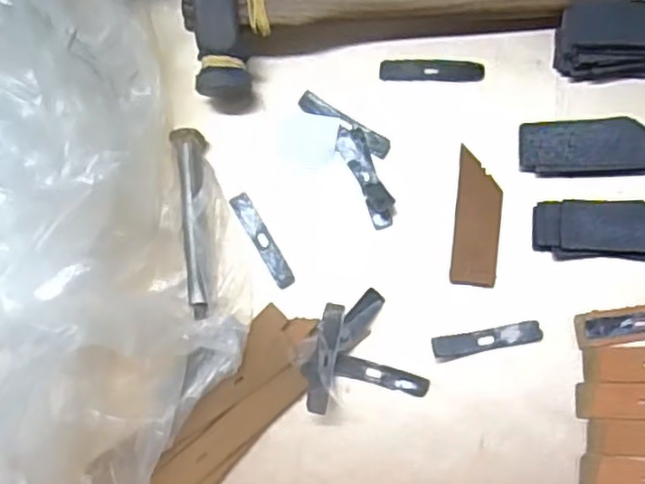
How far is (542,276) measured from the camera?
32.3cm

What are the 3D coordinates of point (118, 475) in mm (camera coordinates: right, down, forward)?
(-97, 111, 328)

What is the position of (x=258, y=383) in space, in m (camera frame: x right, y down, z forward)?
(-0.031, 0.068, 0.330)

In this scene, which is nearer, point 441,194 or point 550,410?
point 550,410

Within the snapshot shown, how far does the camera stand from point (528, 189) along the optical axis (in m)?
0.33

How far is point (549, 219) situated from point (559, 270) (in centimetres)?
2.5

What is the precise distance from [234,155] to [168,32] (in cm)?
7.3

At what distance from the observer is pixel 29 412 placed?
284mm

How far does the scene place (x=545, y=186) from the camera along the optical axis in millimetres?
329

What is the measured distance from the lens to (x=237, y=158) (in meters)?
0.36

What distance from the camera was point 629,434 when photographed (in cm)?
29.8

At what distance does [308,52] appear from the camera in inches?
14.66

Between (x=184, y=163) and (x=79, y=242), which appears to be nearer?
(x=79, y=242)

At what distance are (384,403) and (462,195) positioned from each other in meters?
0.11

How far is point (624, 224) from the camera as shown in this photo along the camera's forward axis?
1.029 feet

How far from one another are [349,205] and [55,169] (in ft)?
0.44

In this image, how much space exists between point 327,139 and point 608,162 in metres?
0.14

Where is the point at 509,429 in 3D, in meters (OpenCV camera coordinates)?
(0.088, 0.088, 0.310)

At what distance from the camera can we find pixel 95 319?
289mm

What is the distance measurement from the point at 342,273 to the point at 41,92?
0.502 feet
